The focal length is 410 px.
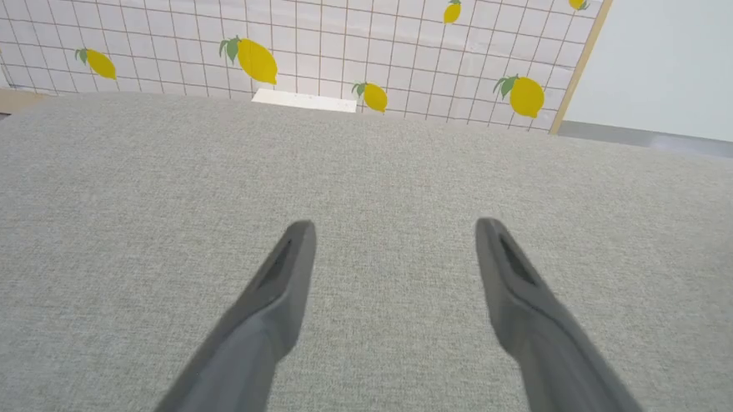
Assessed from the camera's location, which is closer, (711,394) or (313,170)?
(711,394)

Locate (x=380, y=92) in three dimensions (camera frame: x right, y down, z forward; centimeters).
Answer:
(3.4, -25.3, 89.2)

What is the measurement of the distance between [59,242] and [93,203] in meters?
0.034

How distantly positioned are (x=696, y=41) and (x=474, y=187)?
105.9 centimetres

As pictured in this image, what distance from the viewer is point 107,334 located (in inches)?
7.45

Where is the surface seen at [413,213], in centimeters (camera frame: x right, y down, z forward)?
(3.3, 0.4, 27.7)

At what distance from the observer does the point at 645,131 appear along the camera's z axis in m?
1.119

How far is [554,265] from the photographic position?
0.820 ft

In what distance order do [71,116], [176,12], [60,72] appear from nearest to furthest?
[71,116]
[176,12]
[60,72]

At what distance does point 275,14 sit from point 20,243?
2.287 feet

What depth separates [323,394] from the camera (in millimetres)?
178

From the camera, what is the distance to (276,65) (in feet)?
2.839

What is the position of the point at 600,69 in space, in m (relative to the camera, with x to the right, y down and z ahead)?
(0.605, -0.353, 1.012)

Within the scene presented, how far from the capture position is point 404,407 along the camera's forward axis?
0.580ft

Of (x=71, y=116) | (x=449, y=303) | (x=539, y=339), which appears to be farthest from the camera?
(x=71, y=116)

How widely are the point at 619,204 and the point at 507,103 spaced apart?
0.638 m

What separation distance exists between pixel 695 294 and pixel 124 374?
31.8 centimetres

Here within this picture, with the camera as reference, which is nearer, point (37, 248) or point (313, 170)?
point (37, 248)

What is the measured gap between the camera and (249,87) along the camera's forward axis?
2.946 ft

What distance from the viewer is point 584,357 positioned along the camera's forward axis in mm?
64

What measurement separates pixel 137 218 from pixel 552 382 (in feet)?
0.819

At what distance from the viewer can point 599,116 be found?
109.3 cm
